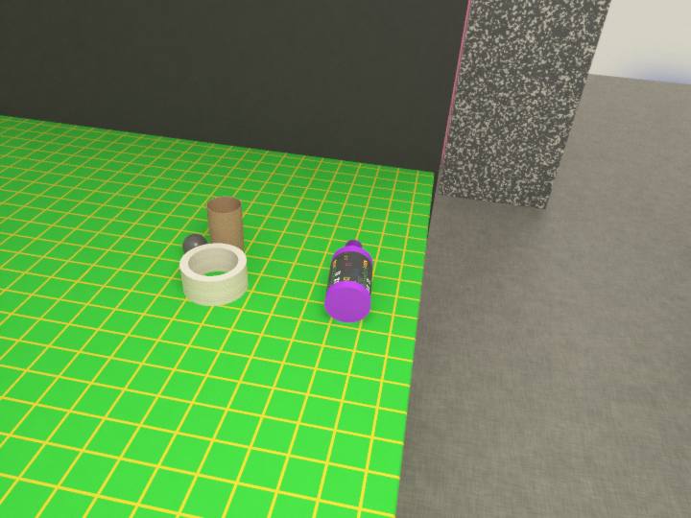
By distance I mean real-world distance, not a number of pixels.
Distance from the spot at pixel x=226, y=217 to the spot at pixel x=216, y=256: 6.9 centimetres
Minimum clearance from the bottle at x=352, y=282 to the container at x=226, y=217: 15.8 centimetres
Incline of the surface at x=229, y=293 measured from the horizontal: 90°
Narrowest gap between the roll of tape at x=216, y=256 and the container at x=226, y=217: 0.7 centimetres
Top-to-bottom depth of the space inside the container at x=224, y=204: 9.7 centimetres
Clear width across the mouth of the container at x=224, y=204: 5.4 centimetres
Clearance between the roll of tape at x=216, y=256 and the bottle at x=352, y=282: 12.9 centimetres
